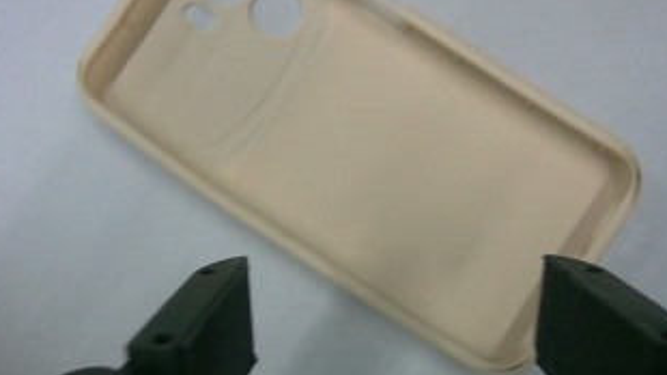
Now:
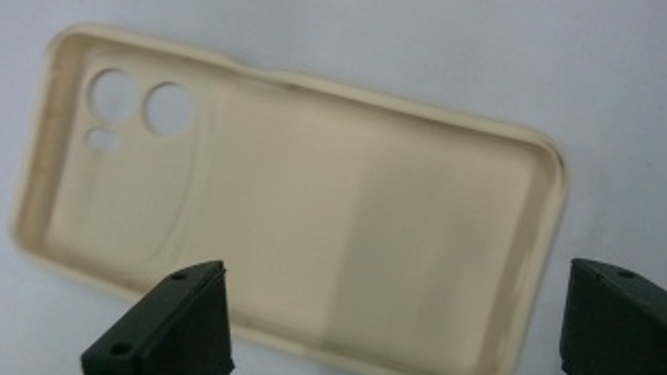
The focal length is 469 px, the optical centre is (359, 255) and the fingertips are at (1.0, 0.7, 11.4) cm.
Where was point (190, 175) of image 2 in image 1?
[276, 79]
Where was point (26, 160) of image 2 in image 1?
[119, 9]
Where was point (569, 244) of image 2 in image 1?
[615, 260]
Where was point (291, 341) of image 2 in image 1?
[319, 256]
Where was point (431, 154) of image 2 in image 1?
[516, 132]
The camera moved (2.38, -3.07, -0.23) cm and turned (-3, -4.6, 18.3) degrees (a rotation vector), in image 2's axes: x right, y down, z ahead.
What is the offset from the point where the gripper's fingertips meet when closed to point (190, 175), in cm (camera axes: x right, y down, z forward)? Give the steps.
Match in image 1: (276, 79)
Lens distortion: small
With the camera's turn undone = (276, 79) rotated by (3, 4.6, -18.3) degrees = (258, 83)
Disparity in y = 83 - 175 = -92 px
Pixels from centre = 83 - 255 = -172 px
Depth = (focal length · move down - pixels from centre · move ahead) / disparity = (469 · (-3.07) - (-172) · (-0.23)) / (-92) = (-1439.83 - 39.56) / (-92) = -1479.39 / (-92) = 16.1 cm
Right of the camera = (x - centre x) · depth / focal length = (190 - 359) · 16.1 / 469 = -5.8 cm
Down from the camera = (y - centre y) · depth / focal length = (175 - 255) · 16.1 / 469 = -2.7 cm
From the fingertips = (right, down, depth) - fingertips = (-5.8, -2.7, 16.1) - (1.0, 0.7, 11.4) = (-6.8, -3.4, 4.7) cm
Would the fingertips close on that exact spot? no
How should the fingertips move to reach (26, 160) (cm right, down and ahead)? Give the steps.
Match in image 1: (119, 9)
Lens distortion: small
With the camera's turn undone = (119, 9) rotated by (3, 4.6, -18.3) degrees = (93, 70)
Disparity in y = 70 - 160 = -90 px
Pixels from centre = 70 - 255 = -185 px
Depth = (focal length · move down - pixels from centre · move ahead) / disparity = (469 · (-3.07) - (-185) · (-0.23)) / (-90) = (-1439.83 - 42.55) / (-90) = -1482.38 / (-90) = 16.5 cm
Right of the camera ≈ -11.9 cm
Down from the camera ≈ -3.4 cm
From the fingertips = (right, down, depth) - fingertips = (-11.9, -3.4, 16.5) - (1.0, 0.7, 11.4) = (-12.9, -4.1, 5.1) cm
Would the fingertips close on that exact spot? no
